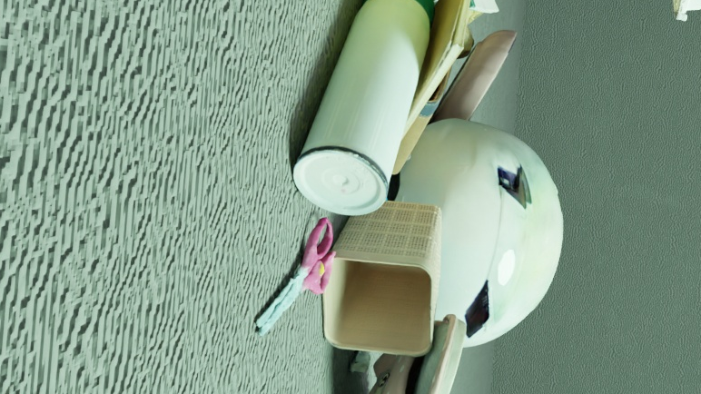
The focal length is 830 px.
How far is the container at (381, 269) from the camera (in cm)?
71.4
